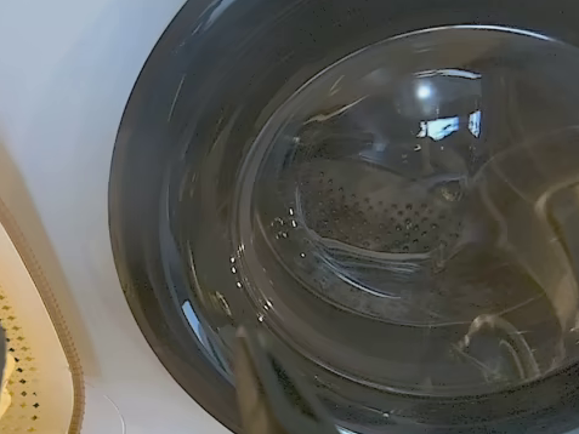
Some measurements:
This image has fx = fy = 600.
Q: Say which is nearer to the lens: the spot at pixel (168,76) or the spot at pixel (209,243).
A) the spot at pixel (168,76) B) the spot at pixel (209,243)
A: A
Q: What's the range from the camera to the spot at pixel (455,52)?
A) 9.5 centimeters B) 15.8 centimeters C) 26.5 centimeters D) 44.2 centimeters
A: D
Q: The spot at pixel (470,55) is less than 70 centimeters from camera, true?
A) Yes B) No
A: A
